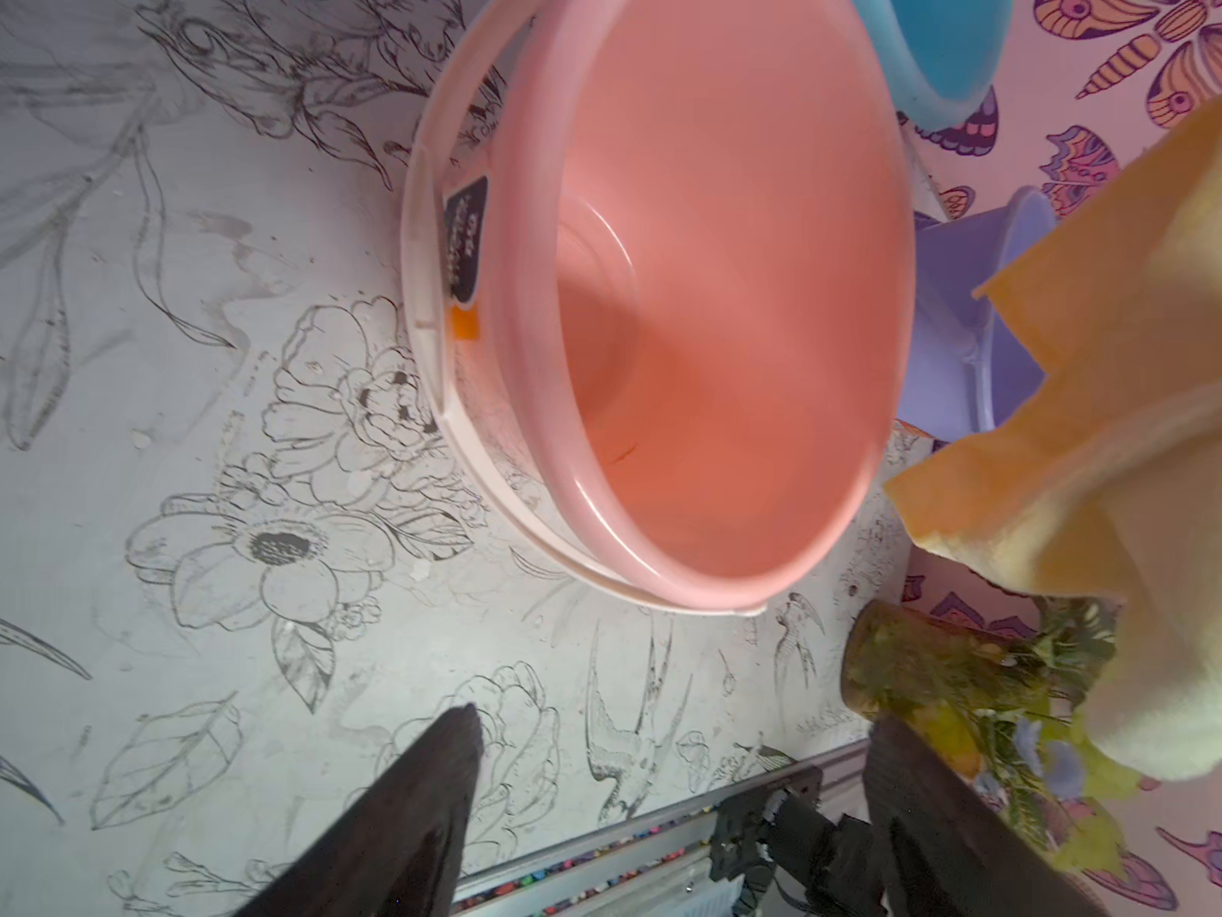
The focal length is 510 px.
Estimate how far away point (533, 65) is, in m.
0.120
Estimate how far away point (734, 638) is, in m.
0.487
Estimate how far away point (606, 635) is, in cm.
38.1
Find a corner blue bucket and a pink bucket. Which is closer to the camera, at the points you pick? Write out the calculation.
Corner blue bucket: pixel (971, 377), depth ≈ 36.5 cm
Pink bucket: pixel (661, 259), depth ≈ 32.8 cm
Comparison: 32.8 < 36.5
Closer to the camera: pink bucket
